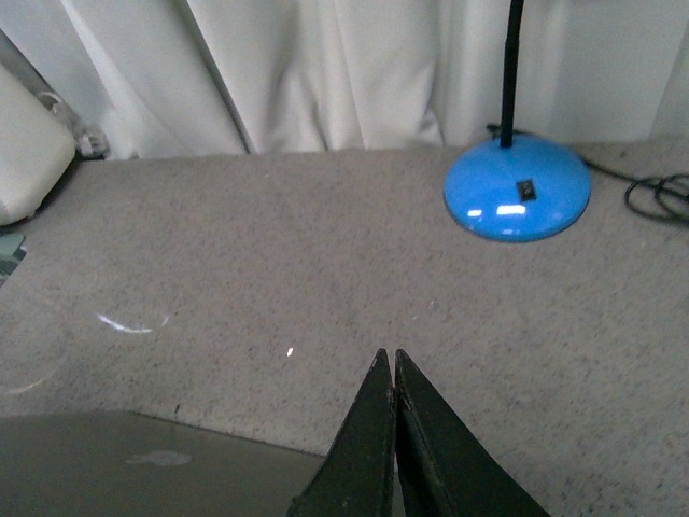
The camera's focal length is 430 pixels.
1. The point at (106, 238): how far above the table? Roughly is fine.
0 cm
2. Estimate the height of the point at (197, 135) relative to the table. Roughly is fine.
4 cm
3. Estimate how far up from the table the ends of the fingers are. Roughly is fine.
25 cm
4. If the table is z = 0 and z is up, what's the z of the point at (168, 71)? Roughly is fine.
14 cm
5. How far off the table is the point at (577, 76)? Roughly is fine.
8 cm
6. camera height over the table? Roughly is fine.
34 cm
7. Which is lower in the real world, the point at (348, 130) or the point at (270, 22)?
The point at (348, 130)
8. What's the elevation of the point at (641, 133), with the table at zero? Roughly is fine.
0 cm
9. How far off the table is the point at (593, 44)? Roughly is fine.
11 cm
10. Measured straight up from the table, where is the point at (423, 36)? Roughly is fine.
14 cm
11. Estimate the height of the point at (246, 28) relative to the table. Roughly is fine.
17 cm
